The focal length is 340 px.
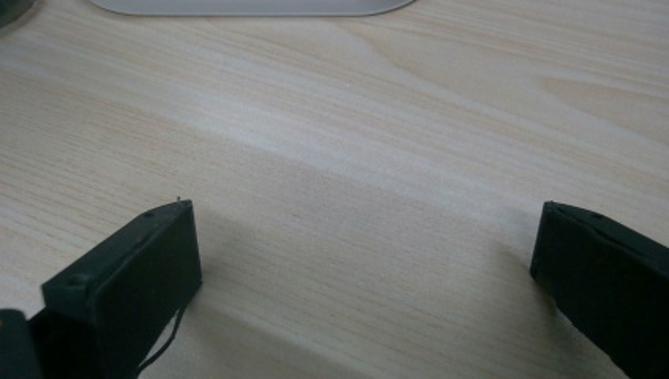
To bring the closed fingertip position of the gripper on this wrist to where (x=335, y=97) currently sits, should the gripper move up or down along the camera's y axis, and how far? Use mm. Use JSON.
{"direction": "up", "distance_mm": 41}

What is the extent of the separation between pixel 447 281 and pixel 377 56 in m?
0.091

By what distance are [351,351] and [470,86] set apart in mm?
103

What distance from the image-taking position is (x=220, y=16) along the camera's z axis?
149mm

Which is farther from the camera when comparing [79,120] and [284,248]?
[79,120]

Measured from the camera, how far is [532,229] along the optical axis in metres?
0.104

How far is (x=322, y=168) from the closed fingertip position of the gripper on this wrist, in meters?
0.019

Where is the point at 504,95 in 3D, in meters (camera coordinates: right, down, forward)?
(0.064, -0.035, 0.128)

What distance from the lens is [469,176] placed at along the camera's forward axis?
113 mm

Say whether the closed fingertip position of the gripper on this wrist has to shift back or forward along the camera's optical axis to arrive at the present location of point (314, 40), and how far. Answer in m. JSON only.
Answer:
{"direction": "forward", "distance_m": 0.030}

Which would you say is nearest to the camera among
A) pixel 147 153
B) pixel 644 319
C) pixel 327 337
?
pixel 644 319

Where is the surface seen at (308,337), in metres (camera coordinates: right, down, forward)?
(-0.007, 0.039, 0.091)

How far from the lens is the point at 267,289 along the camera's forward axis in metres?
0.097

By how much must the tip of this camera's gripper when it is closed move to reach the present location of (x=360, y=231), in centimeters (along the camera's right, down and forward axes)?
(-0.1, 0.6, -0.8)

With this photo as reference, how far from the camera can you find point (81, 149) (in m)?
0.119

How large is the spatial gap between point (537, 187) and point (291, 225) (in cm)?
8.0

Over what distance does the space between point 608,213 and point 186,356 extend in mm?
130

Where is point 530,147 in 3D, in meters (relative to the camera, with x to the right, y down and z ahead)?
(0.068, -0.014, 0.117)

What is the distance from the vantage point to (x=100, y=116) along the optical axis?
0.413ft

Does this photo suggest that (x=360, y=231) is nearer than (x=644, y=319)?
No

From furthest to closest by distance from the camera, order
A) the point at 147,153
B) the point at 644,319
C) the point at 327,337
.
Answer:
the point at 147,153
the point at 327,337
the point at 644,319

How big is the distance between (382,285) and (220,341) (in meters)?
0.047

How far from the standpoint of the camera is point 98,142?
4.75 inches

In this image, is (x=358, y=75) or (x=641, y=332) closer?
(x=641, y=332)

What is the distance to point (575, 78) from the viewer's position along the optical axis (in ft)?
0.431

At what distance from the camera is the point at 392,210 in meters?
0.107

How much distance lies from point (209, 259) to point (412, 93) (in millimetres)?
91
